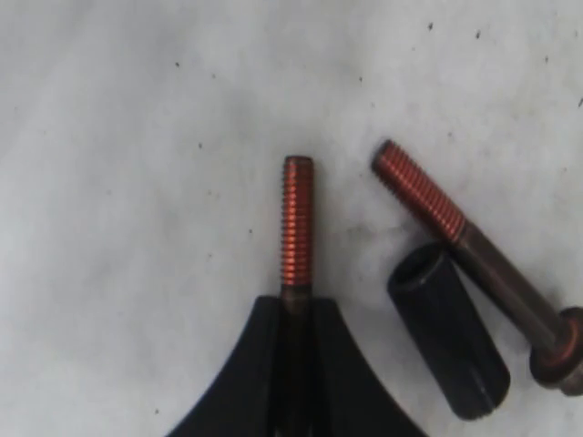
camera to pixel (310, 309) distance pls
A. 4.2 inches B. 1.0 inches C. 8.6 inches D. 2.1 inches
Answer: A. 4.2 inches
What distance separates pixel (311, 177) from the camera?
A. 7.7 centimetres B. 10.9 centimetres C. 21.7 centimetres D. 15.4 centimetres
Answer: B. 10.9 centimetres
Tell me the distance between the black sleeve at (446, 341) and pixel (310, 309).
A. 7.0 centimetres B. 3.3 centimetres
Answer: B. 3.3 centimetres
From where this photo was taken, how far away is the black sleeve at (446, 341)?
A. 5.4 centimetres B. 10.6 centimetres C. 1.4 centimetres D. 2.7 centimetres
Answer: B. 10.6 centimetres
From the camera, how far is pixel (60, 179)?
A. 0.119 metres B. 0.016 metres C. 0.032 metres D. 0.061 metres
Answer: A. 0.119 metres
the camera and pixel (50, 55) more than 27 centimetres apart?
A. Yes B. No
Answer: B. No
